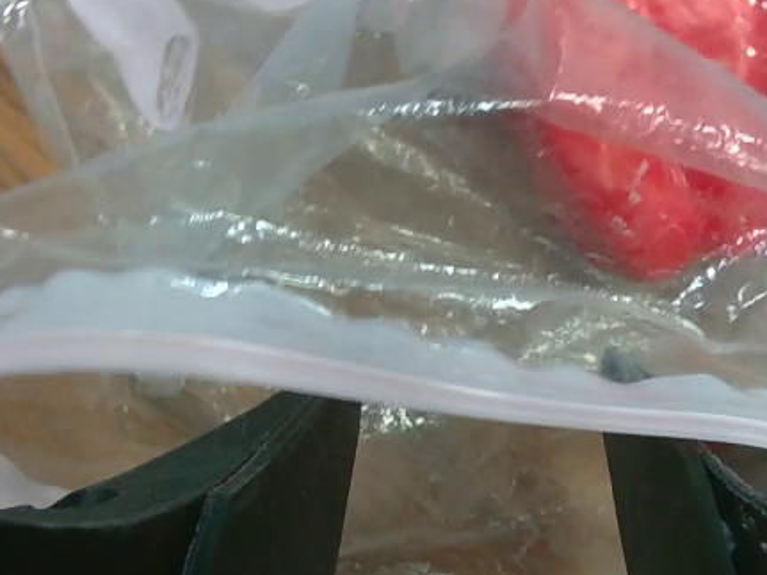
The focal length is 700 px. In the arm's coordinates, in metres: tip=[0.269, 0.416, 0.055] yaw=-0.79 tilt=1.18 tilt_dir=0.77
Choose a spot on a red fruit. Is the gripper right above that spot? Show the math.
Red fruit: pixel (650, 214)
Where the gripper would land: (476, 395)
Error right in the image ≈ 0.042 m
Error up in the image ≈ 0.040 m
Image right, in the arm's axes = (cos(yaw), sin(yaw)) = (cos(-0.79), sin(-0.79)) = (0.704, -0.710)
Image up, in the arm's axes = (-sin(yaw), cos(yaw)) = (0.710, 0.704)
Move = error right × image right + error up × image up = 0.042 × (0.704, -0.710) + 0.040 × (0.710, 0.704) = (0.058, -0.002) m
Target = tip + move = (0.269, 0.416) + (0.058, -0.002) = (0.327, 0.414) m
Length of the move = √(0.058² + (-0.002)²) = 0.058 m
Lined up (within 0.02 m)? 0.058 ≥ 0.02, so no
